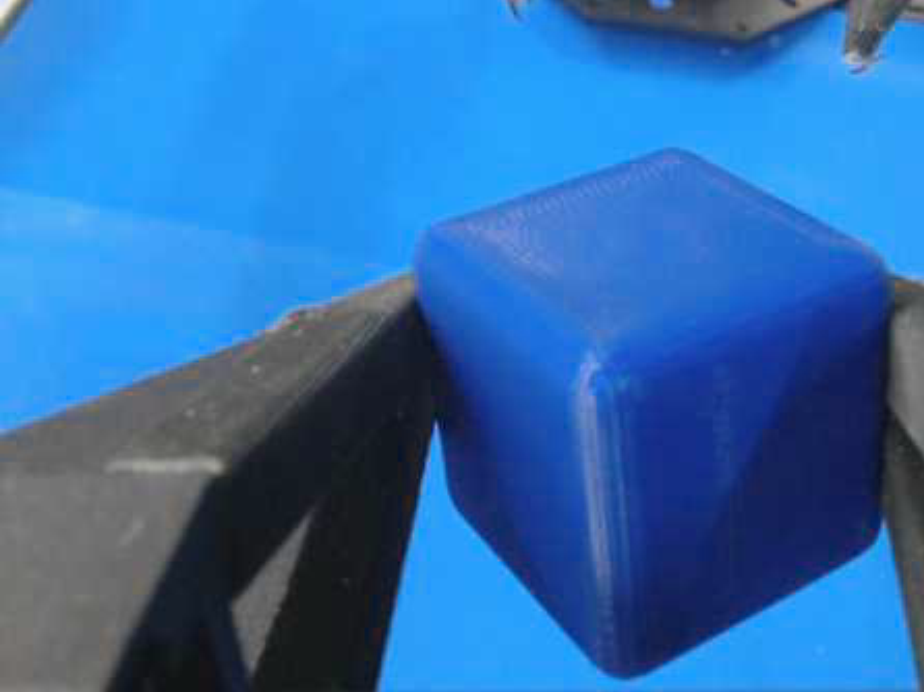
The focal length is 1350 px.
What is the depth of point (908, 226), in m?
0.63
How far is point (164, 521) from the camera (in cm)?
8.3
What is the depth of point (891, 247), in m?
0.62
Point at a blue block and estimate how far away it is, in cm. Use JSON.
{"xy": [659, 342], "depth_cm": 12.2}
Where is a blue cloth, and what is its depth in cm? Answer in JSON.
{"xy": [251, 96], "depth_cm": 62.1}
